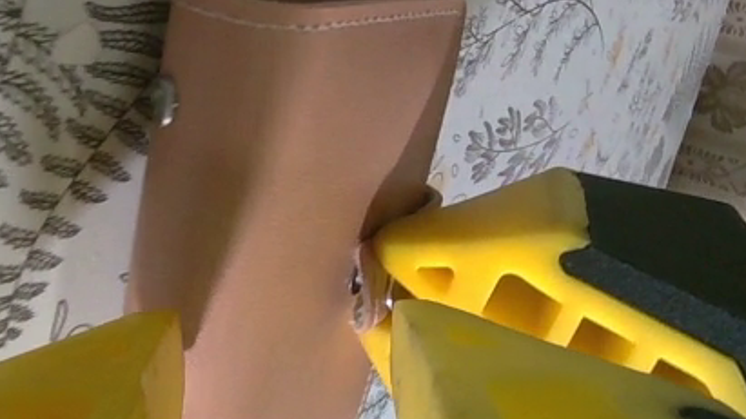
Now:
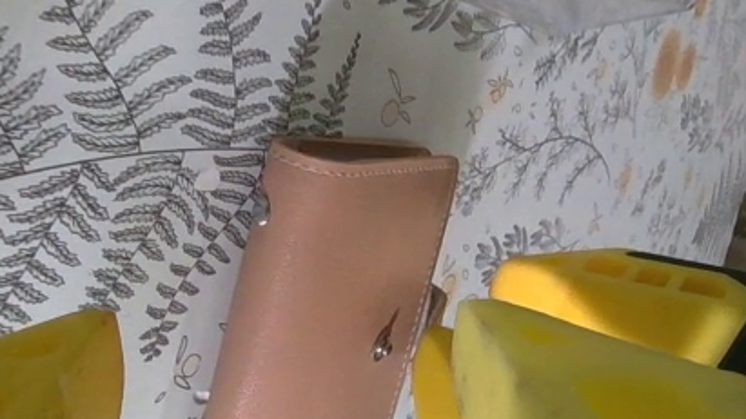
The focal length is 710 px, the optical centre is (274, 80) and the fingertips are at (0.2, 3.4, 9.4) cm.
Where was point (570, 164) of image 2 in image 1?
[569, 31]
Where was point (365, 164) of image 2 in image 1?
[346, 8]
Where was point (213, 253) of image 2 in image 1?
[99, 167]
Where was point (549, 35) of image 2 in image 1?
out of view
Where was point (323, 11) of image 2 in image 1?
out of view
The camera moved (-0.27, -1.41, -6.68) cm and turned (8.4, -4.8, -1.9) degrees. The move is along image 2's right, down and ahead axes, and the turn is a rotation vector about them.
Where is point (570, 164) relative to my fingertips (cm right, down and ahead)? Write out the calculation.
Match in image 1: (569, 31)
Lens distortion: small
Without the rotation = (569, 31) rotated by (-8.4, 4.8, 1.9) degrees = (642, 147)
Parallax in x = 642 − 570 = 72 px
Pixels from centre = 642 − 274 = 368 px
Depth = (focal length × move right − pixels from centre × move ahead) ÷ parallax = (710 × (-0.27) − 368 × (-6.68)) ÷ 72 = (-191.7 − (-2458.24)) ÷ 72 = 2266.54 ÷ 72 = 31.5 cm
Right of the camera = (x − centre x) × depth ÷ focal length = (570 − 274) × 31.5 ÷ 710 = 13.1 cm
Down from the camera = (y − centre y) × depth ÷ focal length = (164 − 80) × 31.5 ÷ 710 = 3.7 cm
Offset = (right, down, depth) − fingertips = (13.1, 3.7, 31.5) − (0.2, 3.4, 9.4) = (12.9, 0.3, 22.1) cm
If I closed now, would that point be between the fingertips? no
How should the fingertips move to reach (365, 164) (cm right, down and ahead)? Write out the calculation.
Match in image 1: (346, 8)
Lens distortion: small
Without the rotation = (346, 8) rotated by (-8.4, 4.8, 1.9) degrees = (407, 116)
Parallax in y = 116 − 164 = -48 px
Pixels from centre = 116 − 80 = 36 px
Depth = (focal length × move down − pixels from centre × move ahead) ÷ parallax = (710 × (-1.41) − 36 × (-6.68)) ÷ (-48) = (-1001.1 − (-240.48)) ÷ (-48) = -760.62 ÷ (-48) = 15.8 cm
Right of the camera = (x − centre x) × depth ÷ focal length = (365 − 274) × 15.8 ÷ 710 = 2.0 cm
Down from the camera = (y − centre y) × depth ÷ focal length = (164 − 80) × 15.8 ÷ 710 = 1.9 cm
Offset = (right, down, depth) − fingertips = (2.0, 1.9, 15.8) − (0.2, 3.4, 9.4) = (1.8, -1.5, 6.4) cm
If I closed now, would that point be between the fingertips? no
